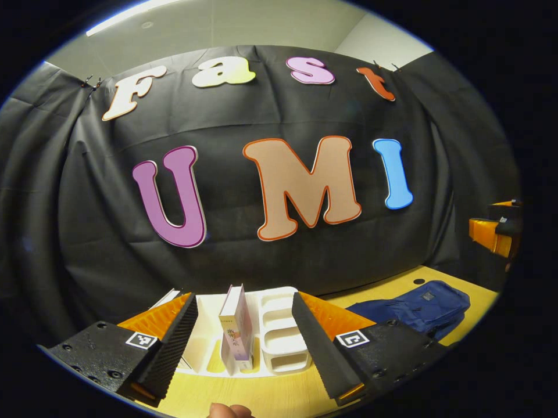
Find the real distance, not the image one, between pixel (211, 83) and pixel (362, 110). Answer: About 23.5 inches.
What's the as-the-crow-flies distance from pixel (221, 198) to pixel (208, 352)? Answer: About 21.5 inches.
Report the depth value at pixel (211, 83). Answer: About 21.1 inches.
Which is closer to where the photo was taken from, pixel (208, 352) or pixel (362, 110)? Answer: Pixel (208, 352).
